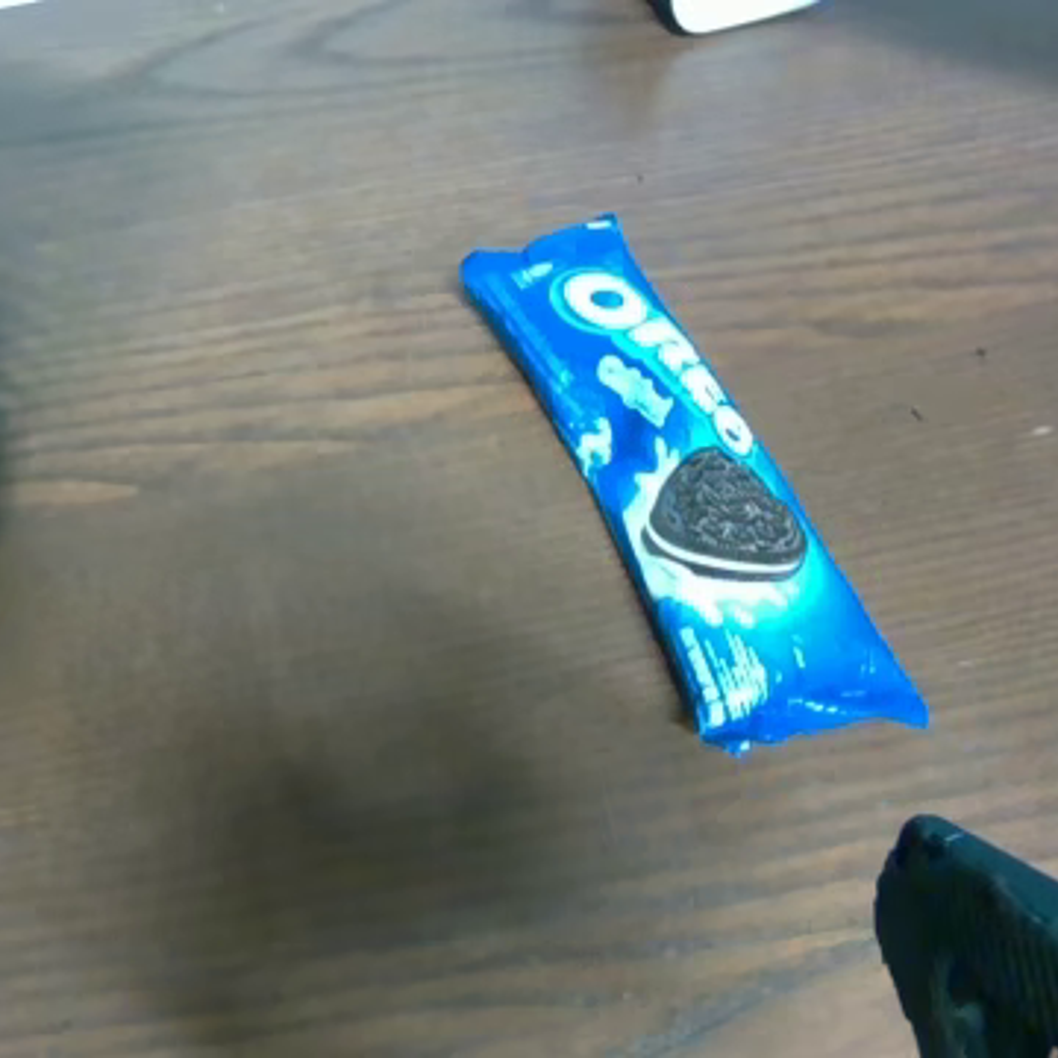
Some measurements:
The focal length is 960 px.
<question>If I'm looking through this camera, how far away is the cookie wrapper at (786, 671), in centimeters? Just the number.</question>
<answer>24.1</answer>
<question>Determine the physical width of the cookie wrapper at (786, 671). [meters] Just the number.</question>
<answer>0.048</answer>
